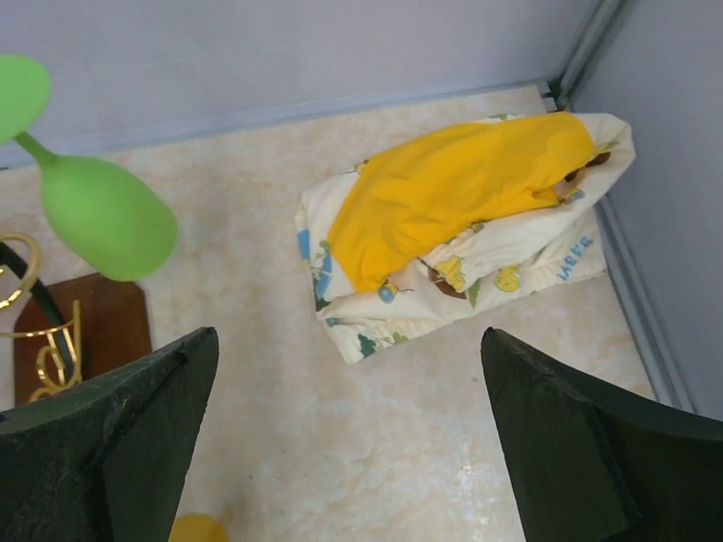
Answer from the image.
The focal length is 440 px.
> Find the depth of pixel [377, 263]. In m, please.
I'd say 0.415m.
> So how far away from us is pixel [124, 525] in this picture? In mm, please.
About 89mm.
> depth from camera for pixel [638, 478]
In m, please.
About 0.068m.
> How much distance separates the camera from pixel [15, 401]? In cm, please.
It's roughly 43.8cm from the lens.
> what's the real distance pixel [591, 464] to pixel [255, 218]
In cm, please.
About 46.8cm.
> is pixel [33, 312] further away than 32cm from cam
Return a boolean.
True
